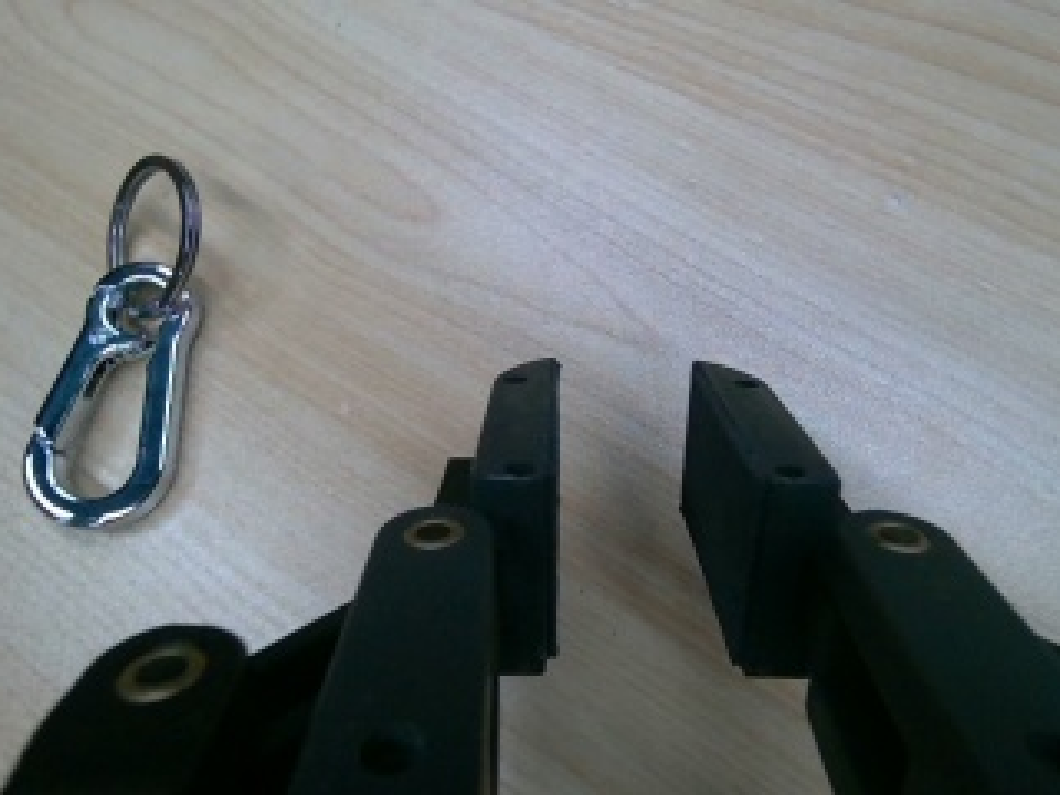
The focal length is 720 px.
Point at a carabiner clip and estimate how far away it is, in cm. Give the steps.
Pixel: (140, 329)
Edges: (78, 525), (193, 182)
Size in the image = √((193 - 78)² + (525 - 182)²) = 362 px
Real size ≈ 6.6 cm
Distance = focal length × real size / size in the image = 720 × 6.6 / 362 = 13.1 cm
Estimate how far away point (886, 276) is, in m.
0.130
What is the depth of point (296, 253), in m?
0.138
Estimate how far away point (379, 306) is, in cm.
13.3
